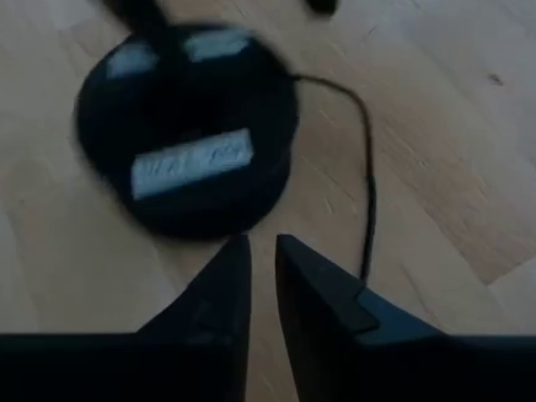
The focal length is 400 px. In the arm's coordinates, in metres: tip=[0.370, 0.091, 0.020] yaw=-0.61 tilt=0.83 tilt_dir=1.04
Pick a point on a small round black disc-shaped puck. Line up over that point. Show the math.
Small round black disc-shaped puck: at (187, 135)
Spot straight below the gripper: (265, 273)
Offset right in the picture ≈ -0.021 m
Offset up in the picture ≈ 0.033 m
Picture right, in the arm's axes = (cos(yaw), sin(yaw)) = (cos(-0.61), sin(-0.61)) = (0.820, -0.573)
Picture up, in the arm's axes = (-sin(yaw), cos(yaw)) = (0.573, 0.820)
Move = offset right × picture right + offset up × picture up = -0.021 × (0.820, -0.573) + 0.033 × (0.573, 0.820) = (0.002, 0.039) m
New position = tip + move = (0.370, 0.091) + (0.002, 0.039) = (0.372, 0.130) m
Distance to move = √(0.002² + 0.039²) = 0.039 m
Lined up to begin with (within 0.02 m)? 0.039 ≥ 0.02, so no
